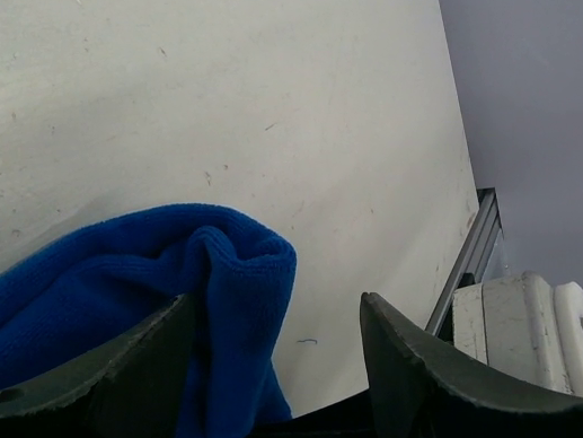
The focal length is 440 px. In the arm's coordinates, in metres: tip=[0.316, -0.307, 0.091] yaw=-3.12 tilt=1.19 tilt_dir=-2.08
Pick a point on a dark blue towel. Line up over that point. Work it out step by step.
Dark blue towel: at (88, 287)
Going straight down, the gripper lands at: (244, 296)
Gap right in the picture ≈ -0.030 m
Gap up in the picture ≈ 0.003 m
Picture right, in the arm's axes = (cos(yaw), sin(yaw)) = (cos(-3.12), sin(-3.12)) = (-1.000, -0.022)
Picture up, in the arm's axes = (-sin(yaw), cos(yaw)) = (0.022, -1.000)
Move = gap right × picture right + gap up × picture up = -0.030 × (-1.000, -0.022) + 0.003 × (0.022, -1.000) = (0.030, -0.002) m
New position = tip + move = (0.316, -0.307) + (0.030, -0.002) = (0.346, -0.309) m
Distance to move = √(0.030² + (-0.002)²) = 0.030 m
Lined up before moving (within 0.02 m)? 0.030 ≥ 0.02, so no
